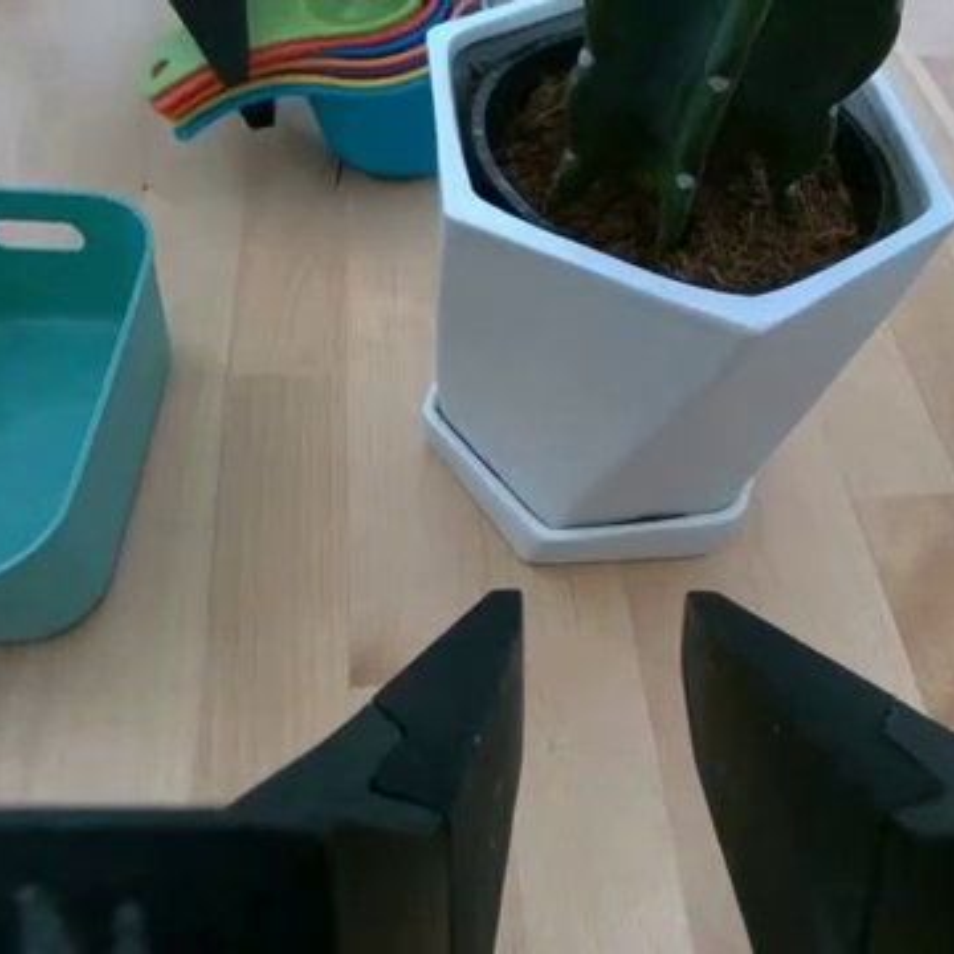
Q: How far back from the lens is the cactus? Use a full sentence.
A: The cactus is at a depth of 7.0 inches.
Q: I need to point straight at the cactus. How much left/right, how much up/down? Use a full sentence.
A: Lining up the fingers on the cactus means moving them 1.0 inches to the right and 2.8 inches up.
